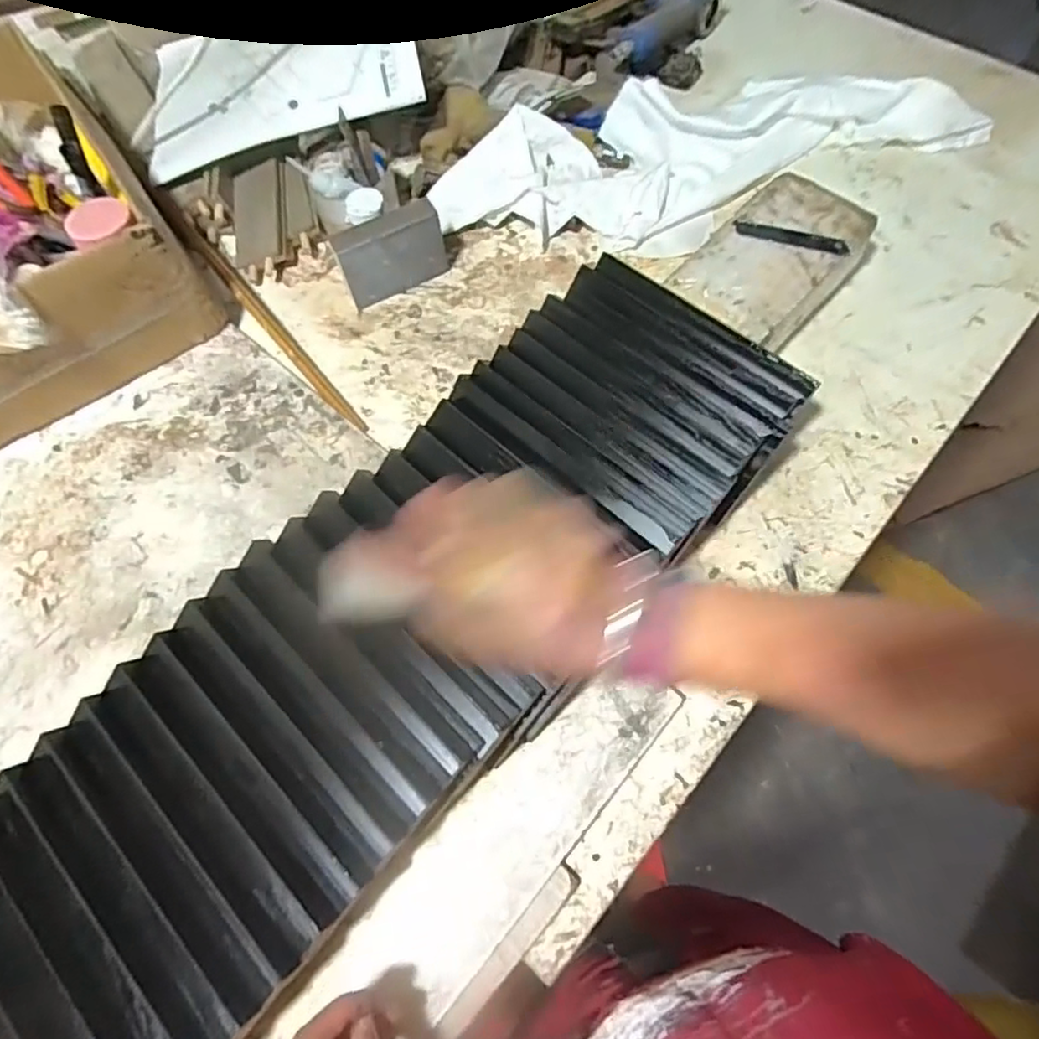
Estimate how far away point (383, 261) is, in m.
0.58
